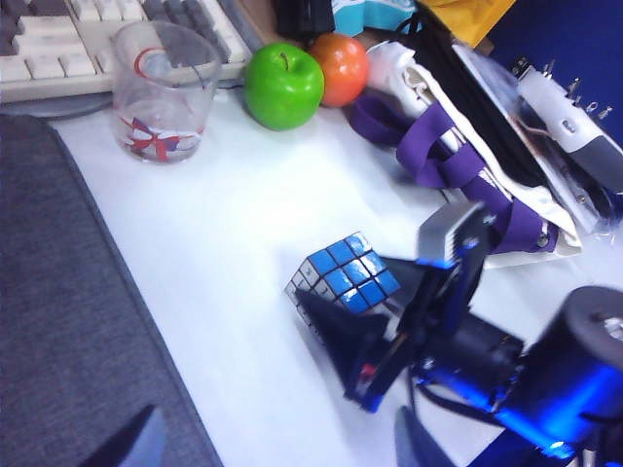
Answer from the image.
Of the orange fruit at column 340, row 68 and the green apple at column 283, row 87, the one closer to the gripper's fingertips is the green apple.
